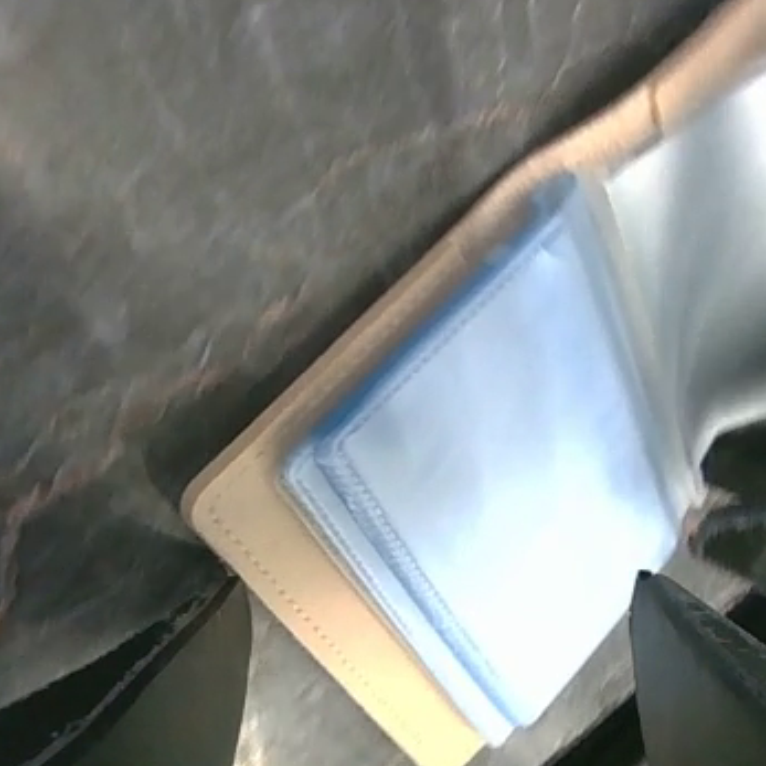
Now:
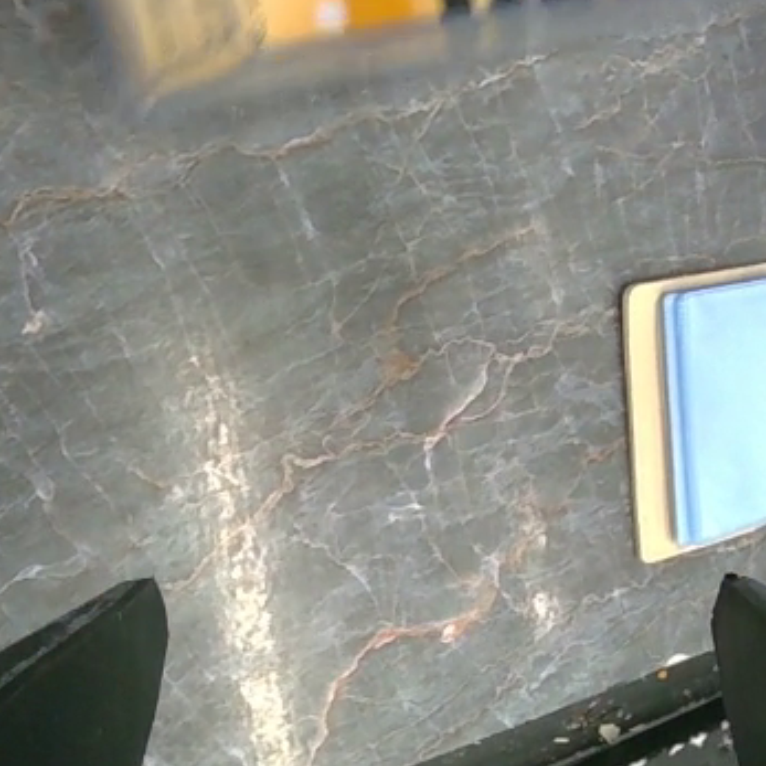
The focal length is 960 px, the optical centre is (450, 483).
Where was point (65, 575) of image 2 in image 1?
out of view
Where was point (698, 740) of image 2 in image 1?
out of view
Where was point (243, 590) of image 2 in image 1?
out of view
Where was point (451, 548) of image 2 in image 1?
out of view
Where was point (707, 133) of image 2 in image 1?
out of view
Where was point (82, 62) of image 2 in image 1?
out of view
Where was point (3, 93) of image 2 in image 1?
out of view
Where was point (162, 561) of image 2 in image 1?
out of view
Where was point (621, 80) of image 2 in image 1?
out of view
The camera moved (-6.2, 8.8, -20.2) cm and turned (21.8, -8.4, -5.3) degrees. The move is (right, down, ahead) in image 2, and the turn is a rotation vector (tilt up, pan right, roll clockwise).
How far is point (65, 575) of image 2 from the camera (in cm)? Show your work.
In image 1: out of view, so can't triangulate
Estimated depth ~ 25.8 cm
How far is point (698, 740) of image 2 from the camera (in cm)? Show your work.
In image 1: out of view, so can't triangulate
Estimated depth ~ 39.7 cm
